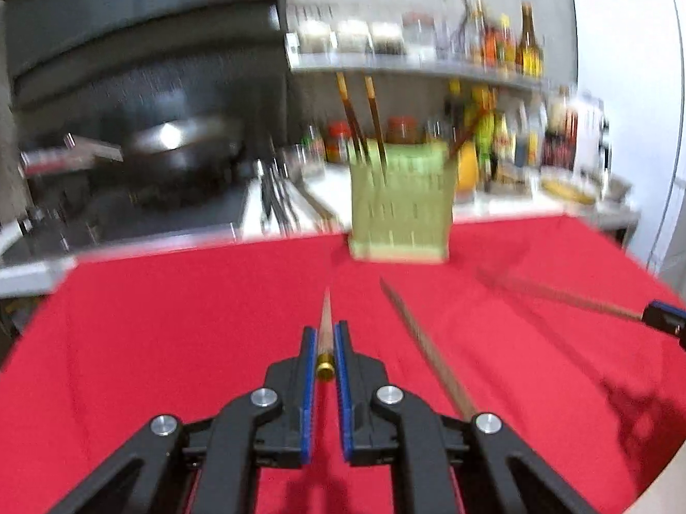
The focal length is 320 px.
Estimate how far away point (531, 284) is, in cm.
34.8
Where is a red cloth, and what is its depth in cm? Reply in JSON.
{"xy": [134, 338], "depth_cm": 29.7}
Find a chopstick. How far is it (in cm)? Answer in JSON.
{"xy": [378, 135], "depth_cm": 32.5}
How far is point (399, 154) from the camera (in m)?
0.429
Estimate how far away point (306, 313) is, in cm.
33.3
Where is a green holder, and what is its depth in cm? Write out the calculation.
Pixel: (401, 215)
Edges: (351, 200), (452, 203)
Size in the image = √((452 − 351)² + (203 − 200)²) = 101 px
Actual size ≈ 12.9 cm
Depth = focal length × actual size / size in the image = 320 × 12.9 / 101 = 40.9 cm
